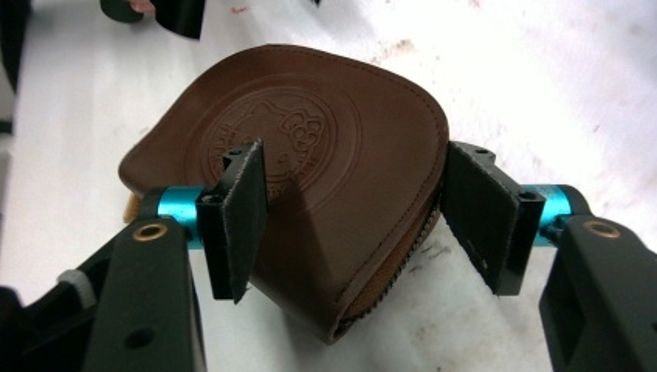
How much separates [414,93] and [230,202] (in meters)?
0.068

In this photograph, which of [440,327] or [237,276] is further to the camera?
[440,327]

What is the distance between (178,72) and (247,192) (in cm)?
14.7

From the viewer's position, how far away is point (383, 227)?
0.085 metres

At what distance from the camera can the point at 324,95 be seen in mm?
112

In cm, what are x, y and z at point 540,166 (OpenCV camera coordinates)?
(7.8, -0.7, 12.2)

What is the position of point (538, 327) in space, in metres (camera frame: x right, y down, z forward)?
(0.061, 0.041, 0.097)

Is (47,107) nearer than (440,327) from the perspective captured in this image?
No

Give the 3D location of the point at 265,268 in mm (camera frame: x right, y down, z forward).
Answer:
(-16, 22, 89)

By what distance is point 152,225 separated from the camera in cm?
6.7

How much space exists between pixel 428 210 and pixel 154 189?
70 mm

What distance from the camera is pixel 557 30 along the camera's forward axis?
15.5cm

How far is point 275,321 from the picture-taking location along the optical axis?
0.110 m

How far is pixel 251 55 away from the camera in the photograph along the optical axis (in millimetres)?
134

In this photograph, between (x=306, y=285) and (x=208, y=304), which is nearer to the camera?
(x=306, y=285)

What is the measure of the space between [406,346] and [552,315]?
48mm

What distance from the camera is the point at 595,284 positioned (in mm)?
51

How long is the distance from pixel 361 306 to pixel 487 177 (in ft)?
0.138

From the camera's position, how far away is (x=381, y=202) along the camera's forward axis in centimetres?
8.9

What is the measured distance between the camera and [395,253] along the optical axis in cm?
8.6

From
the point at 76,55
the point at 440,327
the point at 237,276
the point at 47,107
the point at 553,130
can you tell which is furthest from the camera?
the point at 76,55

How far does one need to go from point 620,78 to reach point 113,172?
0.227 m

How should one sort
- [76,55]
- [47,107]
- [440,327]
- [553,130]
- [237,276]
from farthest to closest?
[76,55] > [47,107] > [553,130] > [440,327] > [237,276]
